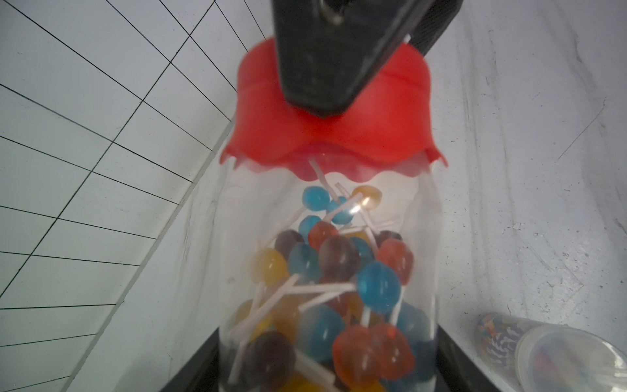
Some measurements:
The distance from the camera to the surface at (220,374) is 72 mm.
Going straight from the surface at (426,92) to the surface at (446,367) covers 82 mm.
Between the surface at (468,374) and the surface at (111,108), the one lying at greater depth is the surface at (111,108).
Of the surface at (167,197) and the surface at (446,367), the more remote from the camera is the surface at (167,197).
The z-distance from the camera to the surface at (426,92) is 75 mm.
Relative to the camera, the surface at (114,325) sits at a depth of 386 mm.
